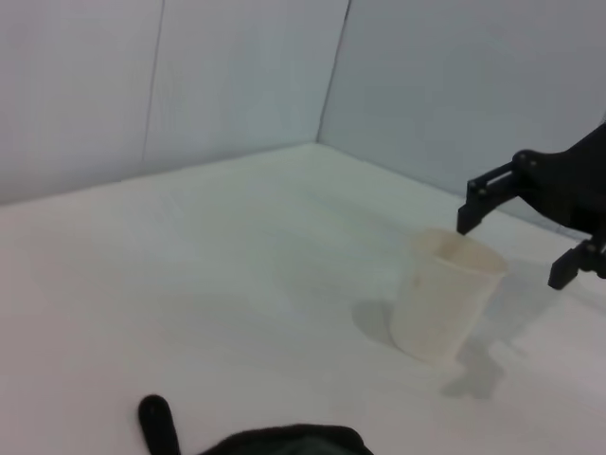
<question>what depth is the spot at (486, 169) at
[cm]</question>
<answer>84.3 centimeters</answer>
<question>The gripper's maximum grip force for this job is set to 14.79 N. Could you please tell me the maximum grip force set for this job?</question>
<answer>14.79 N</answer>
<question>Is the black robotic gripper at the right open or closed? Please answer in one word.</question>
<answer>Open</answer>
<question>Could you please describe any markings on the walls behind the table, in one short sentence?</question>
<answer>The pale walls have thin, dark, roughly vertical lines on them.</answer>
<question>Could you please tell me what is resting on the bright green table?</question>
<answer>The table is white; a cup.</answer>
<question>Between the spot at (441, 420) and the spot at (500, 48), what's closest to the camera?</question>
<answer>The spot at (441, 420)</answer>
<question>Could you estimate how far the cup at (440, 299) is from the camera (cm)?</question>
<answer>40.1 centimeters</answer>
